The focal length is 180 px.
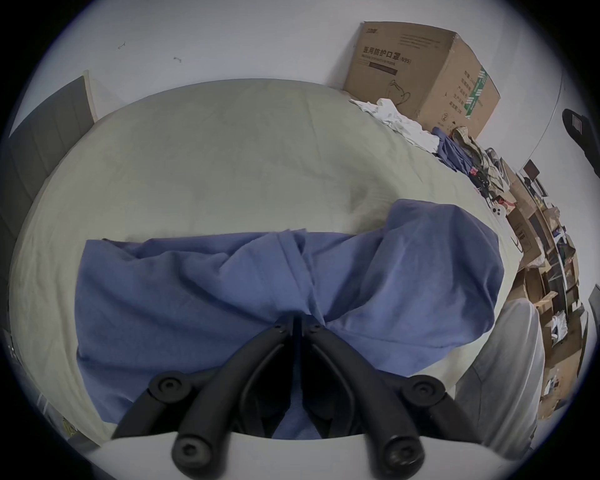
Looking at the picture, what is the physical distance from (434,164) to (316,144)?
378mm

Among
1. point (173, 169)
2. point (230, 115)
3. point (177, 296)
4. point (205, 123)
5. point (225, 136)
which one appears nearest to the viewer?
point (177, 296)

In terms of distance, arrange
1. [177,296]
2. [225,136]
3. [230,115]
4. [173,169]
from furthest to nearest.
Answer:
[230,115] → [225,136] → [173,169] → [177,296]

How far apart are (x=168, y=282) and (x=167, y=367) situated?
6.8cm

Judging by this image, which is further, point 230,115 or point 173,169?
point 230,115

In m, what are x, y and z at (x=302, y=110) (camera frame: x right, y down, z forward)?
(0.005, -0.323, 0.364)

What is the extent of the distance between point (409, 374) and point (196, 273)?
0.650ft

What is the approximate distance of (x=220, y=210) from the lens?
0.545 ft

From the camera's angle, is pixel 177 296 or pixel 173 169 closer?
pixel 177 296

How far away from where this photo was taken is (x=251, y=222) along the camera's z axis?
165mm

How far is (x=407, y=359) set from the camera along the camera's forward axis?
0.352 feet

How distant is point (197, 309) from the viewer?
0.111m

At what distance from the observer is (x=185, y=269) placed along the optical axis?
12.0cm

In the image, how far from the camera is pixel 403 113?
0.491 m

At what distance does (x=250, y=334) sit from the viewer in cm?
11.1

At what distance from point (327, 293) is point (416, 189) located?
0.265 metres

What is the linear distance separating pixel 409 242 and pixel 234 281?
135 millimetres

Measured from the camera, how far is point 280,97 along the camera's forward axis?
0.411m

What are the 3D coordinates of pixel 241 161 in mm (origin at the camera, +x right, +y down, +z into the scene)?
(-78, -105, 212)

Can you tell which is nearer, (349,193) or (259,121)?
(349,193)

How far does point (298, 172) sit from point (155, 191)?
185 millimetres

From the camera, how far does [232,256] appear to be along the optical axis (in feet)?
0.410

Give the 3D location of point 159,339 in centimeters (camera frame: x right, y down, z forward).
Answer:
(-11.0, 7.7, 9.6)
